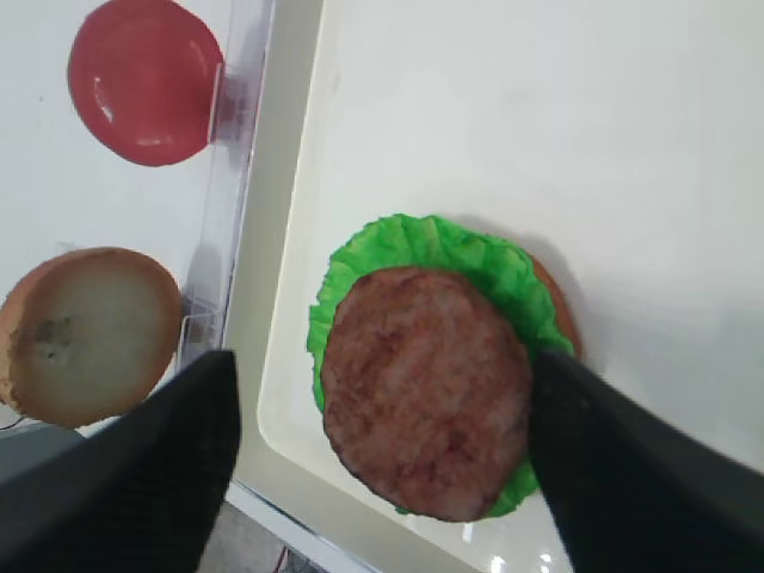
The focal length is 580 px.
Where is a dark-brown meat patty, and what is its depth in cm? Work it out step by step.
Pixel: (425, 373)
Endpoints: (414, 513), (435, 271)
Size in pixels = sqrt((435 - 414)^2 + (513 - 271)^2) = 243 px
True size ≈ 8.5 cm
Distance from the camera = focal length * true size / size in pixels = 580 * 8.5 / 243 = 20.3 cm
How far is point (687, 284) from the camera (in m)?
0.200
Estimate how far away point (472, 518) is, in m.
0.198
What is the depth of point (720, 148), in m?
0.193
